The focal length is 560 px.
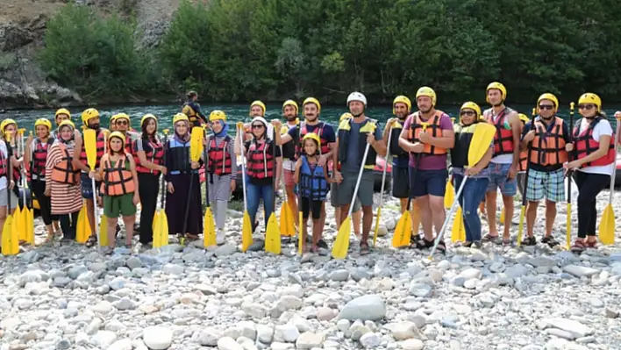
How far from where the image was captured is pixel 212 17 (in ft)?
135

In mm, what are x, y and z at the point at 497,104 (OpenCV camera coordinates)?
(1989, -745, 5945)

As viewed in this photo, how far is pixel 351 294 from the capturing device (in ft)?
15.5

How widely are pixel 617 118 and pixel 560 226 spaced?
1.89 m

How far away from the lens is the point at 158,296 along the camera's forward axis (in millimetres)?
4859

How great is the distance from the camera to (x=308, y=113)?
6.11 m

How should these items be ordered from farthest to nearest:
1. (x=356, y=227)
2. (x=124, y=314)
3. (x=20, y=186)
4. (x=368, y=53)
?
(x=368, y=53), (x=20, y=186), (x=356, y=227), (x=124, y=314)

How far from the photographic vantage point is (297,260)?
5934 millimetres

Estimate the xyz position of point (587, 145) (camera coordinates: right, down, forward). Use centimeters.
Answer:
(276, -30, 558)

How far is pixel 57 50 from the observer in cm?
3725

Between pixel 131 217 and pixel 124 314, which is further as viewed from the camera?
pixel 131 217

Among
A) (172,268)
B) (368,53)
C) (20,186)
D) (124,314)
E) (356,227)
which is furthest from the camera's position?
(368,53)

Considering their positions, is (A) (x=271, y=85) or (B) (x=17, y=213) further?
(A) (x=271, y=85)

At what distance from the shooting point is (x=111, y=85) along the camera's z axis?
124ft

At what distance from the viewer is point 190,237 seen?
6.90 metres

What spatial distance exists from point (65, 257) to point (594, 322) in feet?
17.4

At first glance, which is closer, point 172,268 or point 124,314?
point 124,314

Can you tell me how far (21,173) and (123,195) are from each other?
88.2 inches

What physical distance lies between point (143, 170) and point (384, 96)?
31872mm

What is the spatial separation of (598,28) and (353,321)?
3767 centimetres

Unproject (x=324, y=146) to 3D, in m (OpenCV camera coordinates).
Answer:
(0.15, -0.32, 6.12)

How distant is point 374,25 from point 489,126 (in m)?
32.5

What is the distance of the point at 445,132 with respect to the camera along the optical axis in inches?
222
